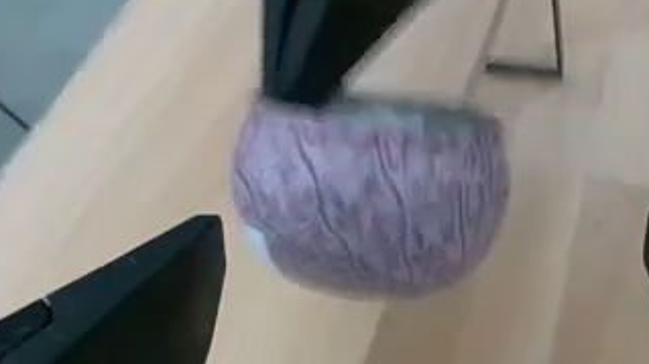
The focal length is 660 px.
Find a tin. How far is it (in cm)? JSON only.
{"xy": [369, 188], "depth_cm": 12.0}
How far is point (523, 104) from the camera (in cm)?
41.9
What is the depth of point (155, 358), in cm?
8.1
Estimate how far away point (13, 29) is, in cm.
224.2
